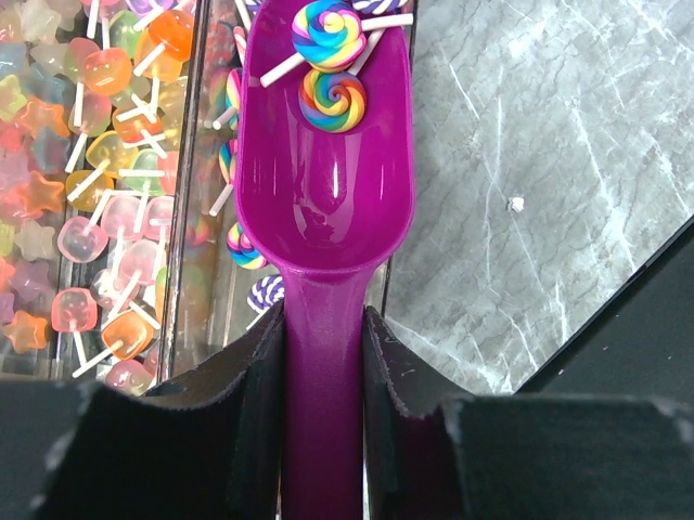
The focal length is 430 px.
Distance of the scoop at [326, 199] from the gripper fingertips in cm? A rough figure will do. 4 cm.
